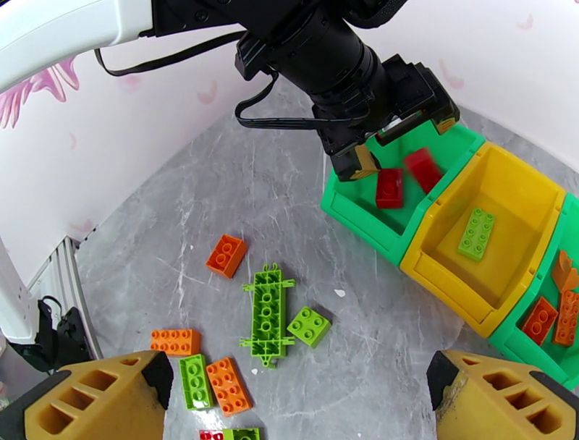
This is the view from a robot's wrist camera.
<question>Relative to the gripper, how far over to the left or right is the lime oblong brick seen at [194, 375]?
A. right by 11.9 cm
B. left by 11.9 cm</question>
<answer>B.</answer>
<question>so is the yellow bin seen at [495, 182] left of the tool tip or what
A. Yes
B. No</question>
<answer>B.</answer>
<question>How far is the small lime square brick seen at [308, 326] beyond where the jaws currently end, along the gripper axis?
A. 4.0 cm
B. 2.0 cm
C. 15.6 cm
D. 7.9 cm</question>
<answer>C.</answer>
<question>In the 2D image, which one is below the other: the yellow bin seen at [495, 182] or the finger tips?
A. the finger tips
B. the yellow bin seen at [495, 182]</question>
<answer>A.</answer>
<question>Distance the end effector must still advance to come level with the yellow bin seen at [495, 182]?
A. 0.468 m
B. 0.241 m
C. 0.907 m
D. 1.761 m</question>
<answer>B.</answer>
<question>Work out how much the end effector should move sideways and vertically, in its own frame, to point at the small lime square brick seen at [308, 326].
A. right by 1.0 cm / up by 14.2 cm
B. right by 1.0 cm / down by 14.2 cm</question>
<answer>B.</answer>
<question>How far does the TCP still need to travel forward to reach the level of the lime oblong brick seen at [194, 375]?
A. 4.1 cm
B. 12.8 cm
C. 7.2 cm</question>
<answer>B.</answer>
